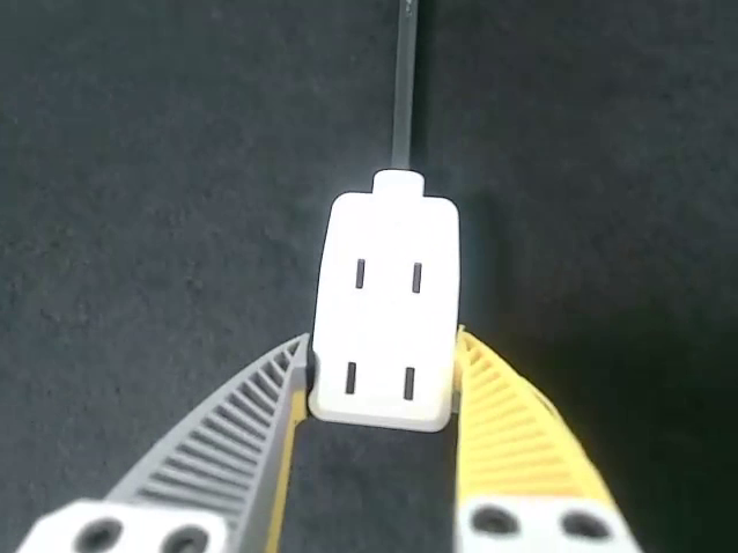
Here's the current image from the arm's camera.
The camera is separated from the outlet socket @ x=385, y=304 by 10.1cm.
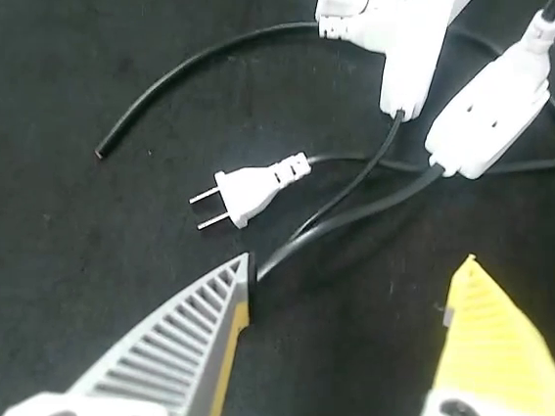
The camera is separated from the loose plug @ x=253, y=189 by 17.9cm.
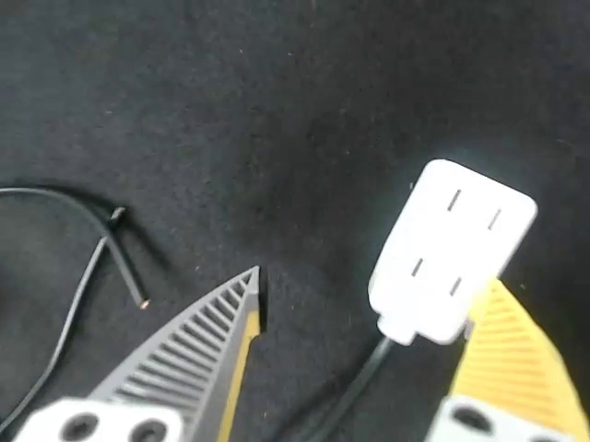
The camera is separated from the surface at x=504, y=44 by 13.4cm.
